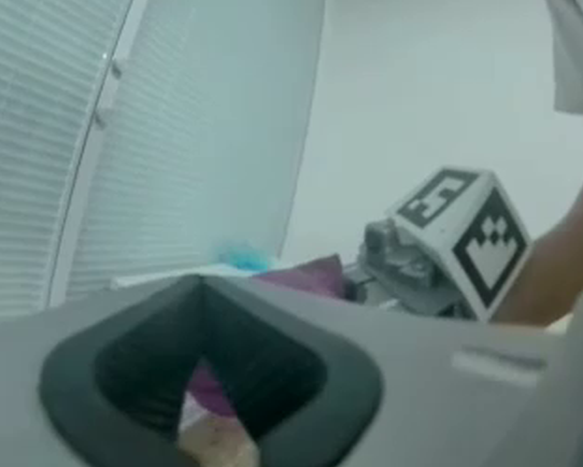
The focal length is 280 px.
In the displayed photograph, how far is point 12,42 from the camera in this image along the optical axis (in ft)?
0.720

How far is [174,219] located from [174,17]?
54.1cm

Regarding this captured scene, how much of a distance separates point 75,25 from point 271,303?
0.569 m

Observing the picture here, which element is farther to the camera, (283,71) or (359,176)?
(359,176)

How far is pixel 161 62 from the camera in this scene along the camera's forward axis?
519 mm

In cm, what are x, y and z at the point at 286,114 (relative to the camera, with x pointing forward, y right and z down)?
(119.1, 0.1, -51.1)

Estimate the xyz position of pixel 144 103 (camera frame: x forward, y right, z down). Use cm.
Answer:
(51.7, -31.5, -28.1)

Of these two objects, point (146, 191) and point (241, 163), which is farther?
point (241, 163)

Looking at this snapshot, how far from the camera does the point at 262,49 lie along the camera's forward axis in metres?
0.893

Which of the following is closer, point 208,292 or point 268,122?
point 208,292

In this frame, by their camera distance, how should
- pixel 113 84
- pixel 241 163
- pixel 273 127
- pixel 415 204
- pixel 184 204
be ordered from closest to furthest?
pixel 415 204, pixel 113 84, pixel 184 204, pixel 241 163, pixel 273 127

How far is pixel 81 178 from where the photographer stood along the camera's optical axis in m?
0.415

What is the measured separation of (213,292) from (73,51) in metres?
0.532

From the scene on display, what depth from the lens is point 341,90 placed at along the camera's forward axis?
4.965 feet

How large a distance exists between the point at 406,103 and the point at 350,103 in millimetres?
299

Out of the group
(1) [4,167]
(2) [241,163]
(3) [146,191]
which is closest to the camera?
(1) [4,167]

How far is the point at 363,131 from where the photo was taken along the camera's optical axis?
148.4cm

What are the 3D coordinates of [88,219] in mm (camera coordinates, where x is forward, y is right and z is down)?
(481, -402, -5)

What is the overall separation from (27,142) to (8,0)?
0.255 meters

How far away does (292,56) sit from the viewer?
112.8 centimetres

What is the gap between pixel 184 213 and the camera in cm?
75.1

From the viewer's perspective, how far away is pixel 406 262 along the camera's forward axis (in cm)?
19.9

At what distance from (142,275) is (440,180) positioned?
681 millimetres
